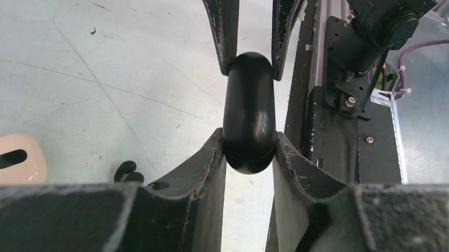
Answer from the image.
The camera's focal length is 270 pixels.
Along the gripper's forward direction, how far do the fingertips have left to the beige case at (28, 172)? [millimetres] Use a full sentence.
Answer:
For the fingertips to be even with the beige case, the arm must advance 7 mm.
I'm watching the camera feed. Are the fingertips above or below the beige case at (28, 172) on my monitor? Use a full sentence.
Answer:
In the picture, the fingertips are above the beige case at (28, 172).
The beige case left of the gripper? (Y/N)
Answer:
Y.
